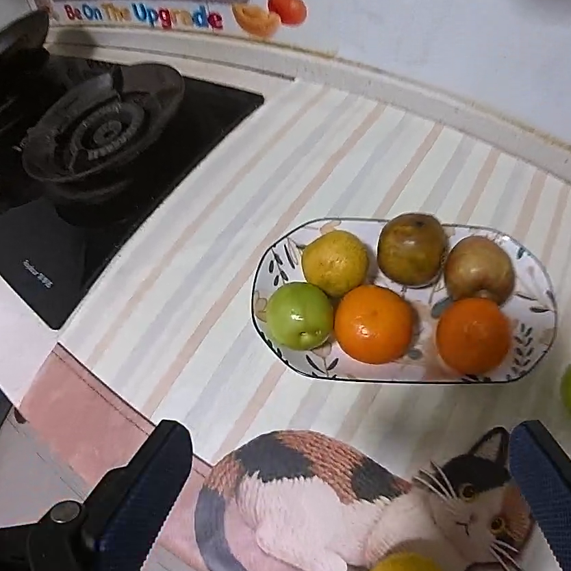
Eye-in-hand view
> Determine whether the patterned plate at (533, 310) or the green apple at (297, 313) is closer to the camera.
Going with the green apple.
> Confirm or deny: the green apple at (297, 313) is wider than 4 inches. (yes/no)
no
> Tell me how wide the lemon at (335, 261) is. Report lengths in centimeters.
About 5.7 centimeters across.
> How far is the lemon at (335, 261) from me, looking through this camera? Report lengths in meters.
Around 0.346 meters.
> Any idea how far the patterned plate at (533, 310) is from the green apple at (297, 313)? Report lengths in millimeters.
The distance is about 222 millimeters.
